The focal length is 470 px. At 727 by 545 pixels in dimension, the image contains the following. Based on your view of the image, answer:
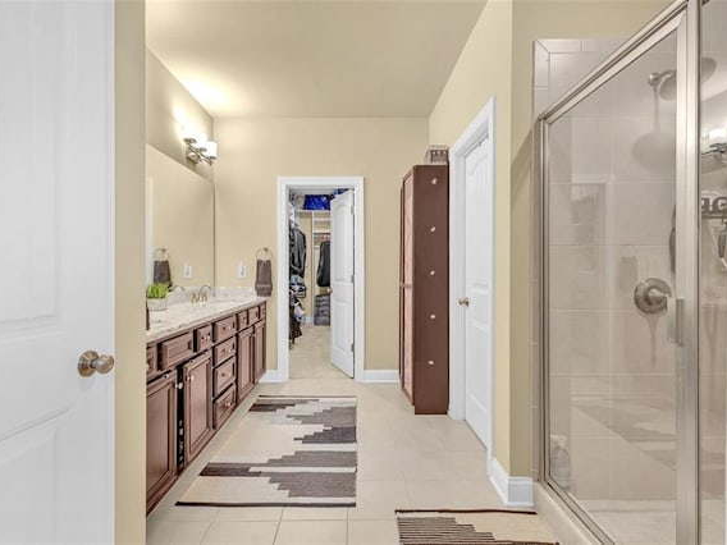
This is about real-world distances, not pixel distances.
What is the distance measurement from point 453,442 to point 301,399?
1.49m

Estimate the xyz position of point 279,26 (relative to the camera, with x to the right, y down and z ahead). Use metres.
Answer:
(-0.53, -1.55, 2.92)

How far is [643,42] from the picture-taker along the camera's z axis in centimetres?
161

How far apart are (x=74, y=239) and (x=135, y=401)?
60 centimetres

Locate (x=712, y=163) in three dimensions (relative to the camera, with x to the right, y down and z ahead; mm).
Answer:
(1016, -319, 1386)

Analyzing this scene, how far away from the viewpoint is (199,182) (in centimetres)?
425

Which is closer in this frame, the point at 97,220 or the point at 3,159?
the point at 3,159

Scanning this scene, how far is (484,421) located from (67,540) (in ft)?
8.13

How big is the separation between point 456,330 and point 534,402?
135 cm

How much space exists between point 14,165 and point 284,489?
2010mm

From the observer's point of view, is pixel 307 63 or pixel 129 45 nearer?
pixel 129 45

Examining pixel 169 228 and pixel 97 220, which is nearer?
pixel 97 220

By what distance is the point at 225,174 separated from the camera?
4693mm

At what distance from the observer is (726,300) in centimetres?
146

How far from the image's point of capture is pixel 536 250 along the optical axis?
2273 mm

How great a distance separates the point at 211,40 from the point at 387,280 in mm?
2632

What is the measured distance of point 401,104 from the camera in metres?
4.31

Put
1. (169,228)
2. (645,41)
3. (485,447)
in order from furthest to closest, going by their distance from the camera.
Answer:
(169,228) > (485,447) > (645,41)

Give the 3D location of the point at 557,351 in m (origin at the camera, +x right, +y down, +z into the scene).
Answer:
(0.90, 0.37, 2.20)

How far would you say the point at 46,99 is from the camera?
3.37ft

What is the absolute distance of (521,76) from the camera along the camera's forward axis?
2275mm

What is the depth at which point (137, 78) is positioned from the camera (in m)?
1.45

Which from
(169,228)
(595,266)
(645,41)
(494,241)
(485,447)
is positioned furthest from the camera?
(169,228)
